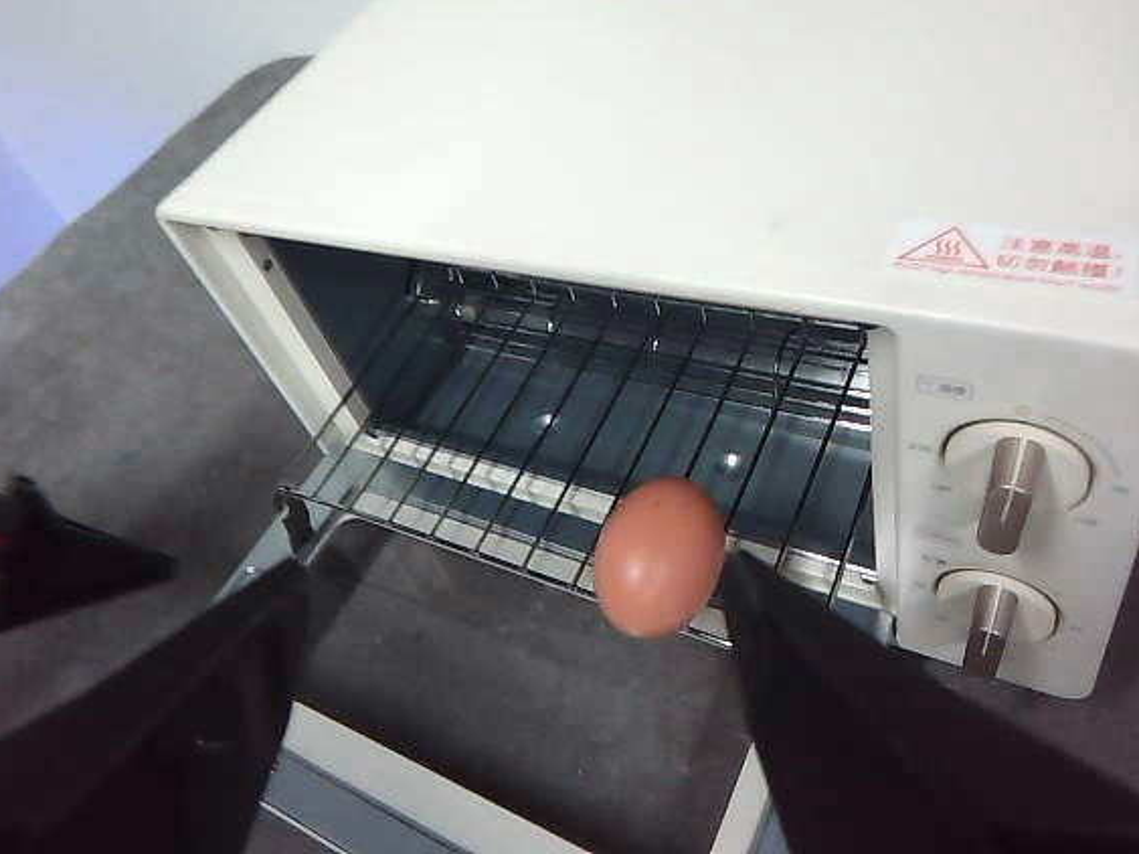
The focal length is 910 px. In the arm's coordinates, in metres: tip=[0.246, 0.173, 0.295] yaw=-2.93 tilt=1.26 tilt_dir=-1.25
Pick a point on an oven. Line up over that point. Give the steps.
Oven: pixel (701, 106)
Where the gripper would land: (644, 812)
Gap right in the image: about 0.050 m
Gap up in the image: about 0.227 m
Image right, in the arm's axes = (cos(yaw), sin(yaw)) = (cos(-2.93), sin(-2.93)) = (-0.978, -0.210)
Image up, in the arm's axes = (-sin(yaw), cos(yaw)) = (0.210, -0.978)
Move = gap right * image right + gap up * image up = 0.050 * (-0.978, -0.210) + 0.227 * (0.210, -0.978) = (-0.001, -0.233) m
Goal = tip + move = (0.246, 0.173) + (-0.001, -0.233) = (0.245, -0.060) m
Distance to move = sqrt((-0.001)^2 + (-0.233)^2) = 0.233 m
Lined up to begin with (within 0.02 m)? 0.233 >= 0.02, so no
